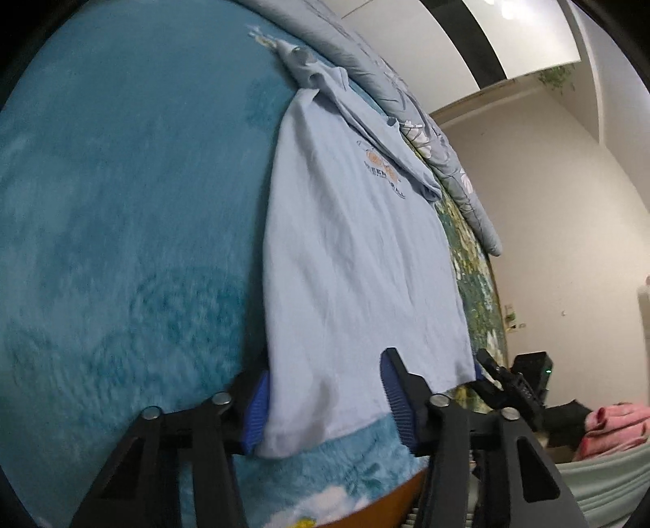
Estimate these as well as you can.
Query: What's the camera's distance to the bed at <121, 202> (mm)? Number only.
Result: 79
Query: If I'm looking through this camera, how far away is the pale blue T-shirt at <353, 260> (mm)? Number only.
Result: 179
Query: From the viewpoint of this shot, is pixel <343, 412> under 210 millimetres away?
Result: Yes
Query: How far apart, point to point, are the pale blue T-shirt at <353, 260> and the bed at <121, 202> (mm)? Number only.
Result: 151
